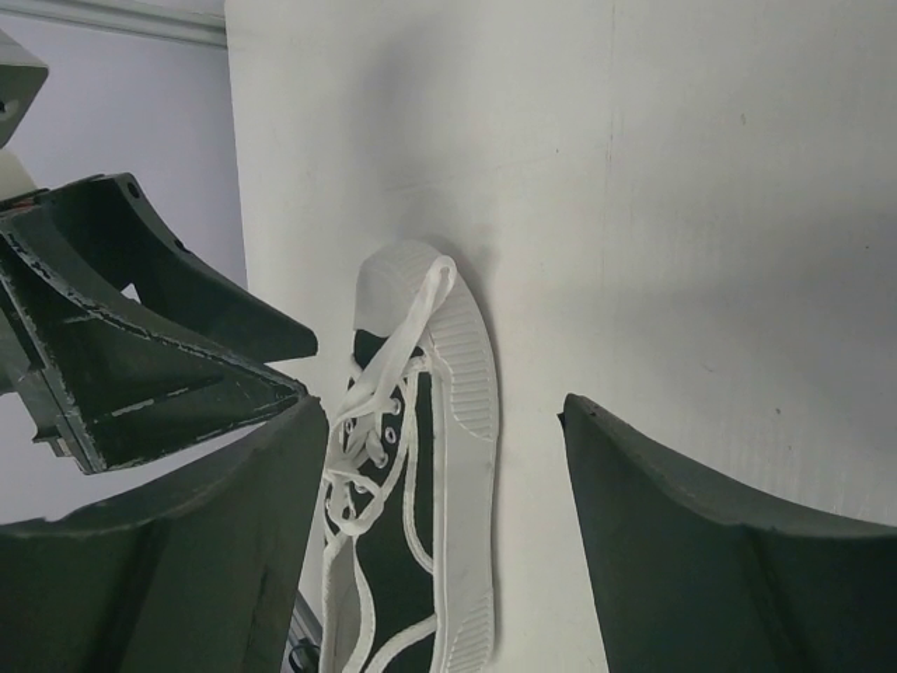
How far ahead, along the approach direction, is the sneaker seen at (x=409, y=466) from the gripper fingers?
Depth-wise, along the approach, the sneaker seen at (x=409, y=466) lies in front of the fingers by 1.6 inches.
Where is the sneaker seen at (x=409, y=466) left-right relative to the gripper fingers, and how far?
Taken left-right from the claw, the sneaker seen at (x=409, y=466) is located 0.7 inches to the left.
